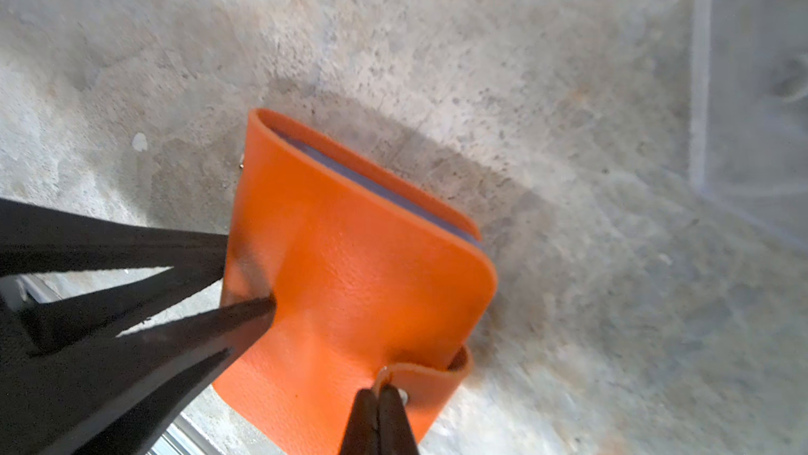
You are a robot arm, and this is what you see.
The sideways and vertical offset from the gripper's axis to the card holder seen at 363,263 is 0.1 cm to the left and 3.3 cm up.
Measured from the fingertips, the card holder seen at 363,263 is 3.6 cm away.
